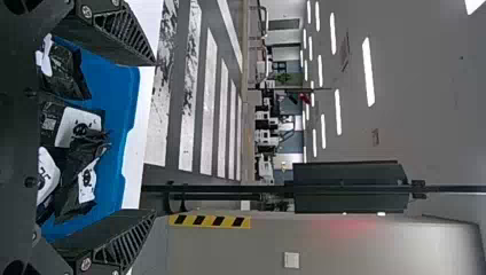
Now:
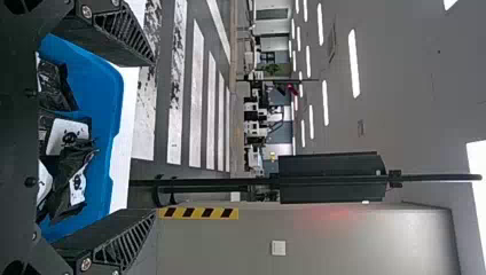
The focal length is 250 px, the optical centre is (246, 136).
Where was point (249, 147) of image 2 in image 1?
[260, 156]
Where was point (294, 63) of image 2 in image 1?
[305, 72]
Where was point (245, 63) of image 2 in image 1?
[257, 72]
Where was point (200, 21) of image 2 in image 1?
[213, 29]
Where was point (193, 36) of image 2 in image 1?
[206, 44]
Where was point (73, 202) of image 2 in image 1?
[82, 199]
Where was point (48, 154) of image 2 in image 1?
[57, 145]
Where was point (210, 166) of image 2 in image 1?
[221, 174]
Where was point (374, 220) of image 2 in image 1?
[393, 234]
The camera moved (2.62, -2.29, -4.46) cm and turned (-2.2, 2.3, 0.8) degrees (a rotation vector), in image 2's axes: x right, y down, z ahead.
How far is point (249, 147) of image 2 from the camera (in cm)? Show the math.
Match in image 1: (260, 156)
Lens distortion: small
Without the rotation = (260, 156) rotated by (2.2, -2.3, -0.8) degrees = (250, 146)
Parallax in x = 250 - 249 = 1 px, too small to triangulate
Depth ~ 977.1 cm
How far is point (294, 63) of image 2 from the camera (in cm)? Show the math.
Match in image 1: (305, 72)
Lens distortion: small
Without the rotation = (305, 72) rotated by (2.2, -2.3, -0.8) degrees = (294, 62)
Parallax in y = 62 - 63 = -1 px, too small to triangulate
Depth ~ 812.3 cm
